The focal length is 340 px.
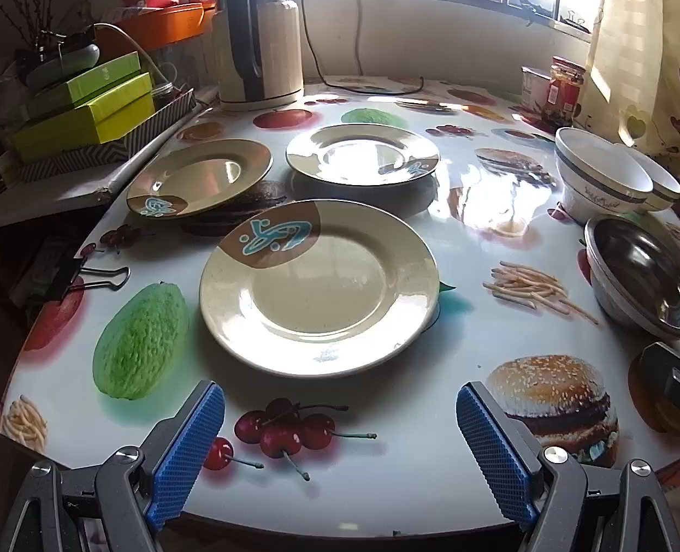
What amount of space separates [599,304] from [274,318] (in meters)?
0.235

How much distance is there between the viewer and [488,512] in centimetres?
11.5

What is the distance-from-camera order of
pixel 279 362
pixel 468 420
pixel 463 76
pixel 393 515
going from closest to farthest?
1. pixel 468 420
2. pixel 393 515
3. pixel 279 362
4. pixel 463 76

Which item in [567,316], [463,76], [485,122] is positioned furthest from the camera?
[463,76]

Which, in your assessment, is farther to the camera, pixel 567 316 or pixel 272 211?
pixel 272 211

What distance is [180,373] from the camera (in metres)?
0.170

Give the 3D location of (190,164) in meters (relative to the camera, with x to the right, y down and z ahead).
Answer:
(-0.161, -0.123, 0.325)

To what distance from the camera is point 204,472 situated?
0.431 ft

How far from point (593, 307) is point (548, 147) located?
12.43 inches

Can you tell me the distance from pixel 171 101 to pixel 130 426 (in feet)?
1.859

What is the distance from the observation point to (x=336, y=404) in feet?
0.521

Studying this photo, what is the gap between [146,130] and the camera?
16.19 inches

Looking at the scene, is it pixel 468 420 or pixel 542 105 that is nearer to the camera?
pixel 468 420

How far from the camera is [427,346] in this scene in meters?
0.181

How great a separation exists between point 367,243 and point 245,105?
1.227 feet

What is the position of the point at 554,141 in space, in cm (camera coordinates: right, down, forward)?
(33.5, -21.7, 42.0)

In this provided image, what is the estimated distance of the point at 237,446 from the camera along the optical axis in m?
0.142

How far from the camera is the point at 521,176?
1.059ft

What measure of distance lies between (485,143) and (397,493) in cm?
40.4

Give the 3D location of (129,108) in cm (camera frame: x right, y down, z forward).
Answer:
(-32.7, -26.8, 40.3)

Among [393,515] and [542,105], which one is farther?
[542,105]

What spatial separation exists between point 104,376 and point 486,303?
0.249 metres

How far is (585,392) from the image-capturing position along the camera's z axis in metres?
0.152
